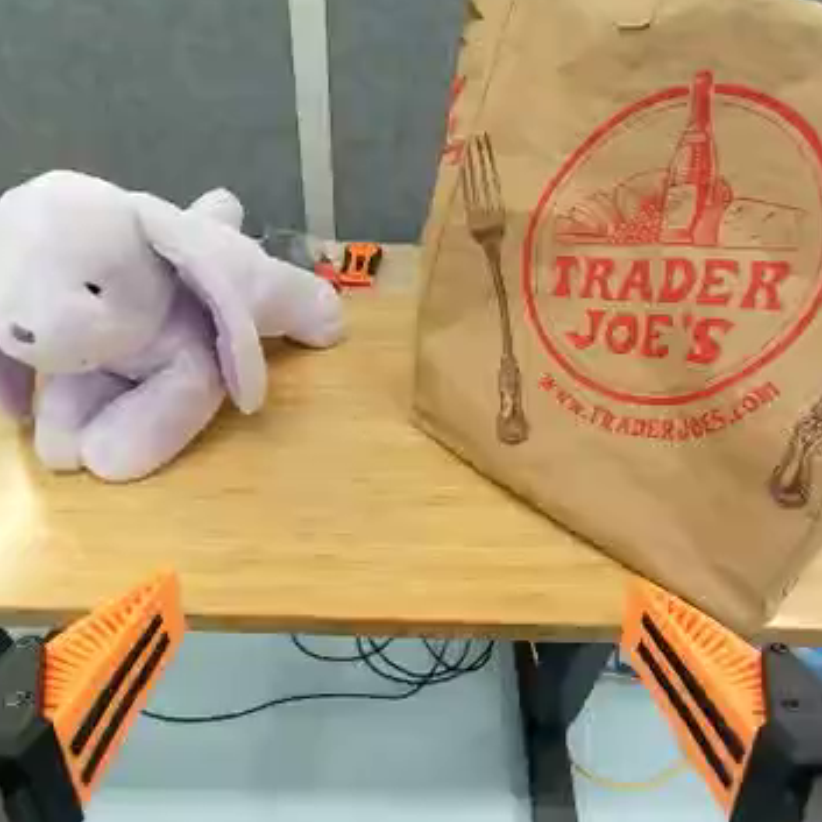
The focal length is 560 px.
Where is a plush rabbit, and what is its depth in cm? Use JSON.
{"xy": [119, 320], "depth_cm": 35.2}
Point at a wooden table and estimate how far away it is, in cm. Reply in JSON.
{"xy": [296, 564], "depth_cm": 36.6}
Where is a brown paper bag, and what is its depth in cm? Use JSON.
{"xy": [669, 241], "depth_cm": 33.8}
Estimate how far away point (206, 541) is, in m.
0.377
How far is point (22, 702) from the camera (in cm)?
11.8
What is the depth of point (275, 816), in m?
0.874
